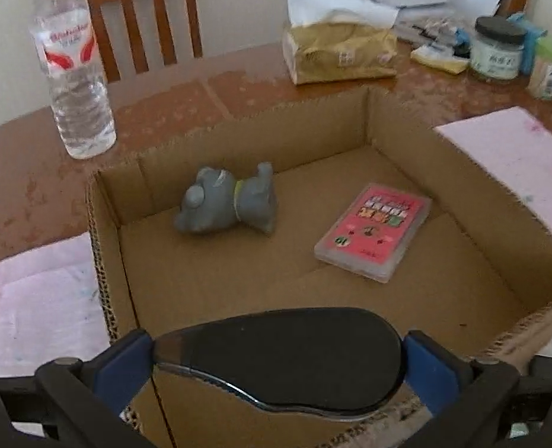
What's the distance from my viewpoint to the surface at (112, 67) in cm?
The surface at (112, 67) has a depth from the camera of 107.8 cm.
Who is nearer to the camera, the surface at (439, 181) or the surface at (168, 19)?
In the depth comparison of the surface at (439, 181) and the surface at (168, 19), the closer one is the surface at (439, 181).
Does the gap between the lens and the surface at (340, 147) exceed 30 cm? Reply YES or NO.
YES
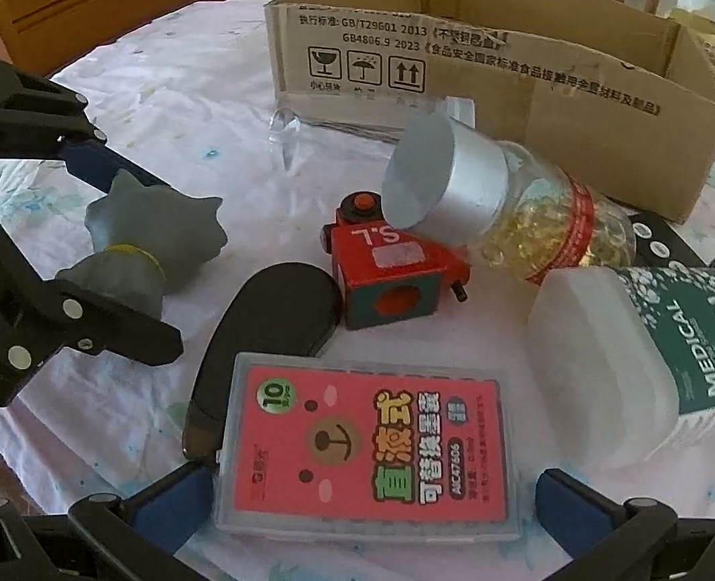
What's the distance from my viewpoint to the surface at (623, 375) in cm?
The surface at (623, 375) has a depth from the camera of 12.6 cm.
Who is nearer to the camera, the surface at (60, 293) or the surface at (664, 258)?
In the depth comparison of the surface at (60, 293) and the surface at (664, 258), the closer one is the surface at (60, 293).
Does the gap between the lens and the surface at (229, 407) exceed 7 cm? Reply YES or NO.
YES
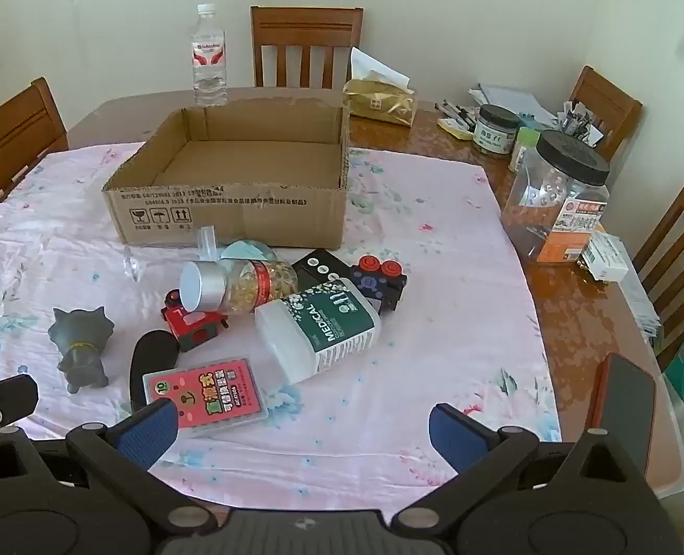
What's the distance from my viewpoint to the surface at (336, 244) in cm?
The surface at (336, 244) has a depth from the camera of 39.7 cm.
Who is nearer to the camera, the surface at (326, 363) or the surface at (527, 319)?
In the depth comparison of the surface at (326, 363) and the surface at (527, 319), the closer one is the surface at (326, 363).
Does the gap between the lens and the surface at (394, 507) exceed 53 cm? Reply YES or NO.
NO
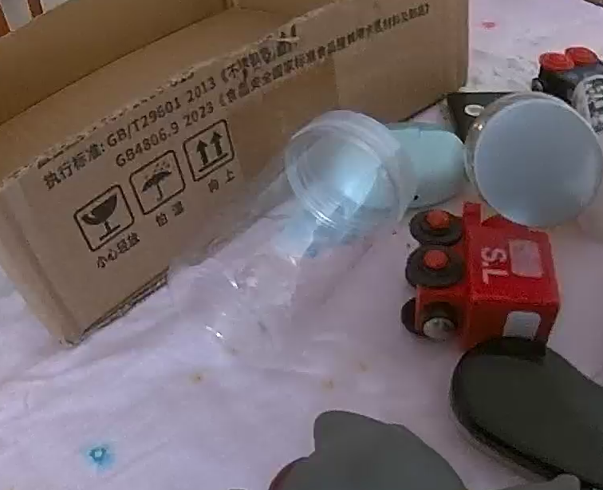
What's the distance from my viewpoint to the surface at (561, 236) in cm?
The surface at (561, 236) has a depth from the camera of 22.5 cm.
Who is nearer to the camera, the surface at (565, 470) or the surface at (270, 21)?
In the depth comparison of the surface at (565, 470) and the surface at (270, 21), the closer one is the surface at (565, 470).
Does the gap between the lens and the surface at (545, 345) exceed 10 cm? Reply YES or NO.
YES
